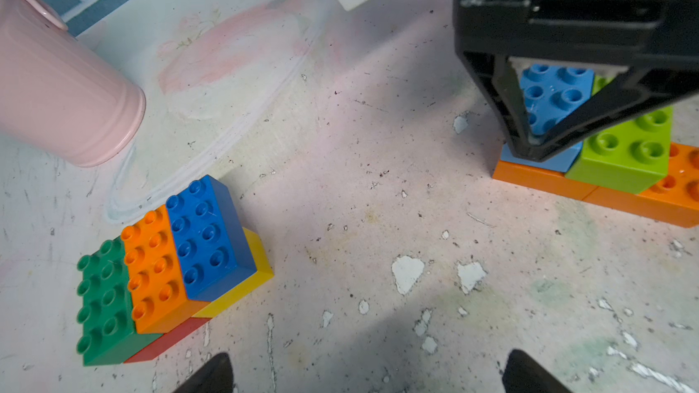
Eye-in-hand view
Input: If the gripper slid straight sideways into the light blue brick seen at (553, 93), which side of the light blue brick seen at (553, 93), as the camera sees it, would not take the hit, right or left?
(A) right
(B) left
Output: (A)
Input: To place a caption next to the light blue brick seen at (553, 93) outside the gap between the light blue brick seen at (553, 93) and the gripper, should it sit to the left or right of the light blue brick seen at (553, 93)?
(A) left
(B) right
Output: (B)
Input: To close the sideways distance to the lime brick seen at (621, 154), should the arm shift left or right as seen by the wrist camera?
(A) right
(B) left
Output: (A)
Input: To centre the lime brick seen at (621, 154) in view, should the wrist camera pan right or left?
(A) left
(B) right
Output: (B)
